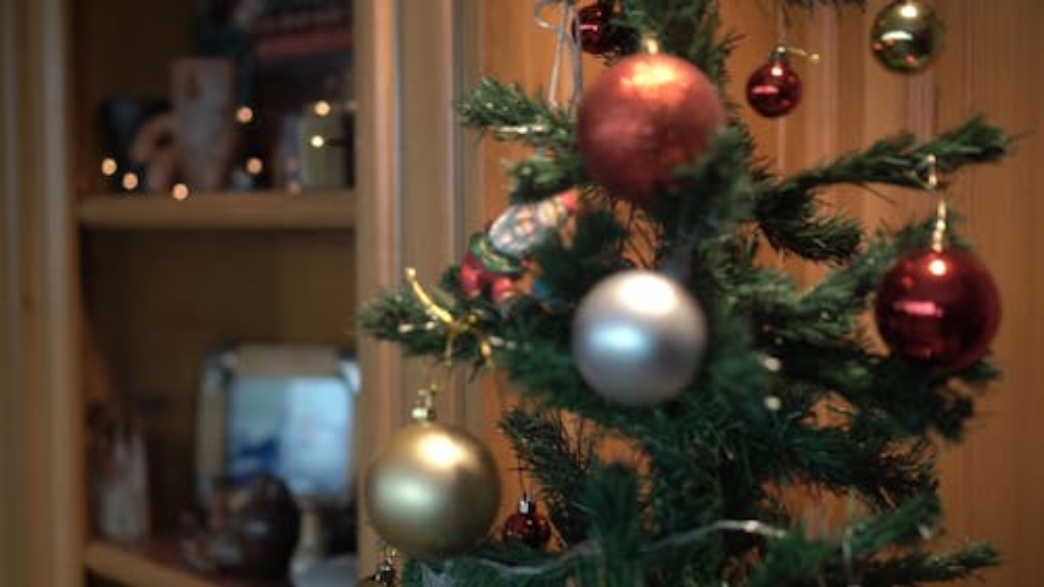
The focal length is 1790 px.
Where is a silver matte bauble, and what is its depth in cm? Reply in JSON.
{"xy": [637, 337], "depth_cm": 72.6}
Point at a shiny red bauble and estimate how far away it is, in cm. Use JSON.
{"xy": [646, 124], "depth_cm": 76.6}
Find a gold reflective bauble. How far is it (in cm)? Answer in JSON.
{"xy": [433, 491], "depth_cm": 80.1}
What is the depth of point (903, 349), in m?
0.774
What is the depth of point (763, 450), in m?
0.855
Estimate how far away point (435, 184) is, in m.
1.077
